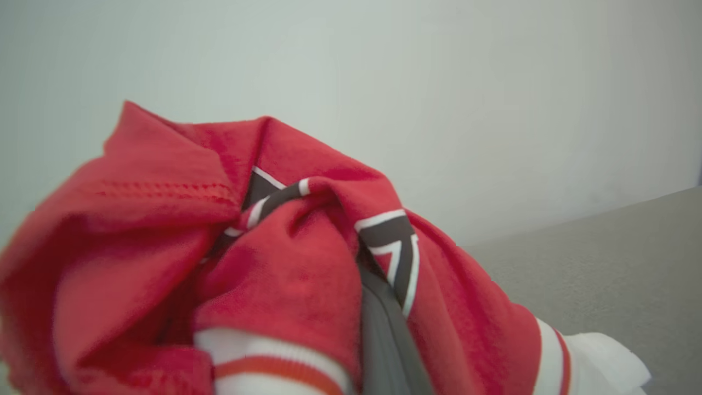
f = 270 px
Looking through the camera, the spot at (624,281) is about 13 inches away.
When the spot at (252,49) and the spot at (556,170) are compared by camera distance, the farther is the spot at (556,170).
The camera depth at the spot at (577,132) is 29 inches.
Along the camera's viewing axis, the spot at (453,37) is 25 inches out.
Measured from the camera, the spot at (632,120) is 29 inches away.
The distance between the lens and the spot at (154,78) is 23 inches.
